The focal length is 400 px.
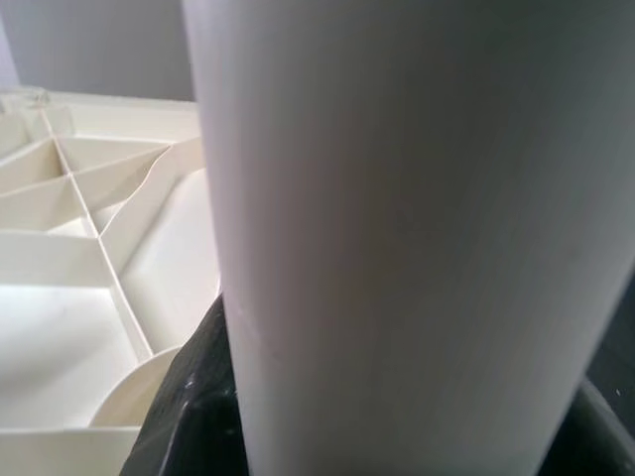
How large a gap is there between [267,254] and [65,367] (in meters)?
0.20

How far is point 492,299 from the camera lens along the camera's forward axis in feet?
0.16

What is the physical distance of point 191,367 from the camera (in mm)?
63

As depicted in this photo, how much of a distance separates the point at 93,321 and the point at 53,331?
0.065 feet

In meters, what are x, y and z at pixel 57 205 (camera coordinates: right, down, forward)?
(-0.219, -0.022, 0.334)

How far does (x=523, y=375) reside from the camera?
0.06m

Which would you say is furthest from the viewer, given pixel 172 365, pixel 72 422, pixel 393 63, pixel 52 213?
pixel 52 213

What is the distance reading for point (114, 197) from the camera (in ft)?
1.20

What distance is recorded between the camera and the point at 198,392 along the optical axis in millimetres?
59

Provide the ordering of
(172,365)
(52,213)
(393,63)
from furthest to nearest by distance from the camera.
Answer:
(52,213) > (172,365) > (393,63)

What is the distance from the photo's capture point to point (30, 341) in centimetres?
20.7

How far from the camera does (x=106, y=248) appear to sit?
0.28 meters

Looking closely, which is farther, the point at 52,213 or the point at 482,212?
the point at 52,213

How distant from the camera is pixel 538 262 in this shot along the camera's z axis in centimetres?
4.9

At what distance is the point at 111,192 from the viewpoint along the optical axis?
37.1 centimetres

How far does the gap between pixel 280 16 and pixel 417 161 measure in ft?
0.07

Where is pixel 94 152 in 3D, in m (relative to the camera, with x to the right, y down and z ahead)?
(-0.229, -0.082, 0.409)

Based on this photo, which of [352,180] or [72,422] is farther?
[72,422]

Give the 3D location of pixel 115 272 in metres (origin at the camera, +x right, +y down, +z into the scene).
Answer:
(-0.136, 0.027, 0.269)

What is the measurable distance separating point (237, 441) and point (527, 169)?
5.6 cm

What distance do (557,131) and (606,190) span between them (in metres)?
0.01

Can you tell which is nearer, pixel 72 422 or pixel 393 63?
pixel 393 63

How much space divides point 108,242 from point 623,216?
30.3cm
